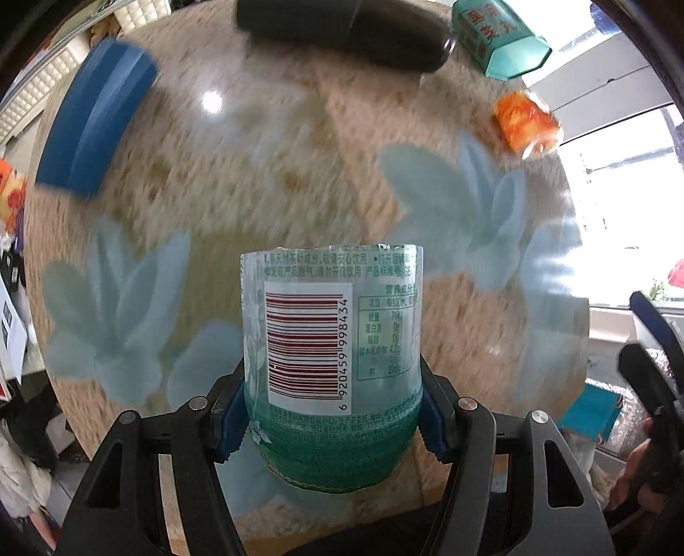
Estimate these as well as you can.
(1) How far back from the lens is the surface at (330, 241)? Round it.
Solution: 18 centimetres
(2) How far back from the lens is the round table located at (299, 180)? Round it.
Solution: 17 centimetres
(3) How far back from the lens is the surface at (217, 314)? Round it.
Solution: 16 centimetres
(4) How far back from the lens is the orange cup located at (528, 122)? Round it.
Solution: 18 centimetres
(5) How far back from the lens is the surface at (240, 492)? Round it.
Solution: 17 centimetres
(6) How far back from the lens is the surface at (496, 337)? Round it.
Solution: 21 centimetres
